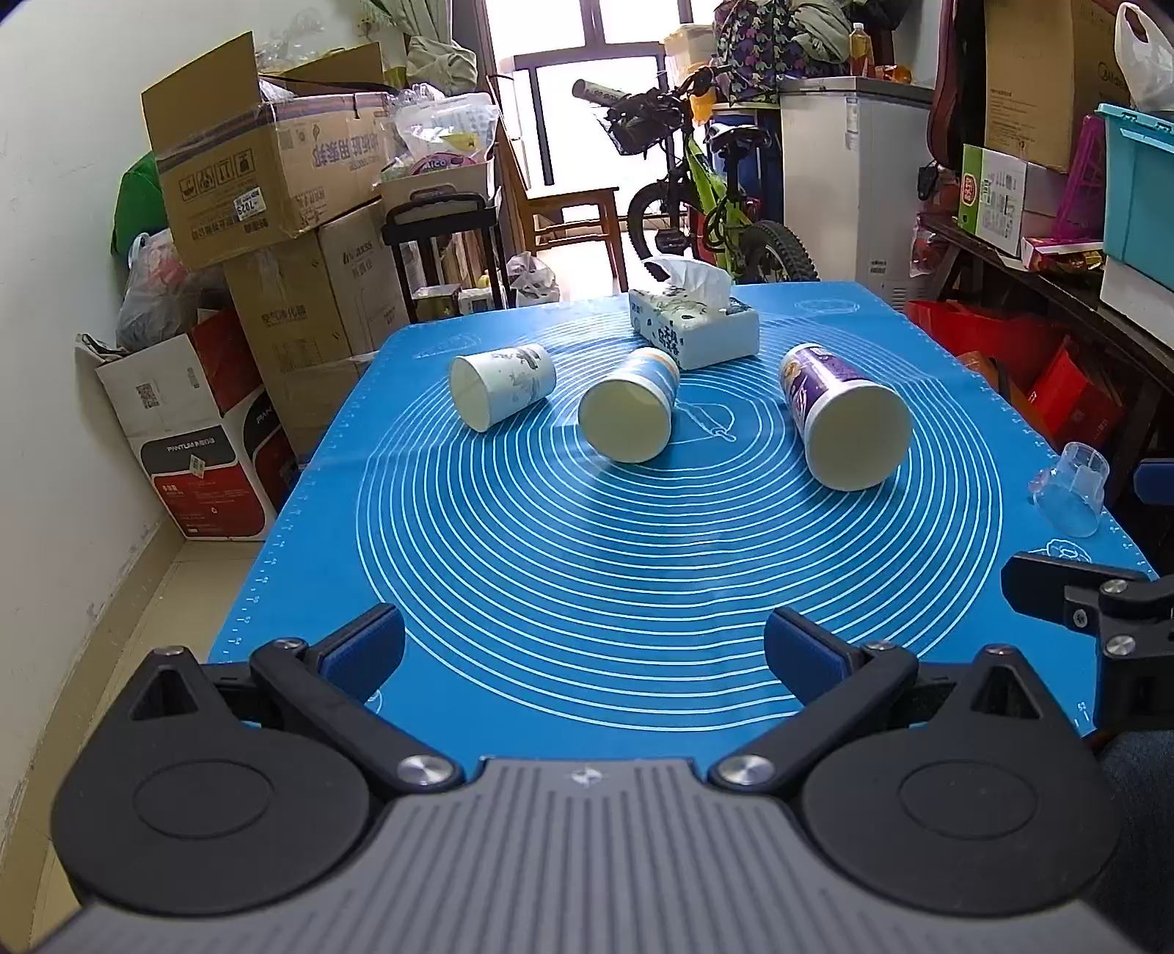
Which is the more faraway one, the purple cup at 844,426 or the tissue box? Tell me briefly.
Answer: The tissue box, I'd say.
What's the minimum gripper opening that fits around the white patterned cup at 503,386? Tell me briefly.
Answer: I'd estimate 5.8 centimetres.
Please give distance of the purple cup at 844,426 from the white patterned cup at 503,386. Tell me briefly.
Answer: That's roughly 26.6 centimetres.
Looking at this photo, is the white patterned cup at 503,386 or the white freezer farther from where the picture was taken? Tell me briefly.
Answer: The white freezer is the more distant one.
The blue mat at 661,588 is how far from the camera? Tell me briefly.
Answer: The camera is 31.0 centimetres from the blue mat.
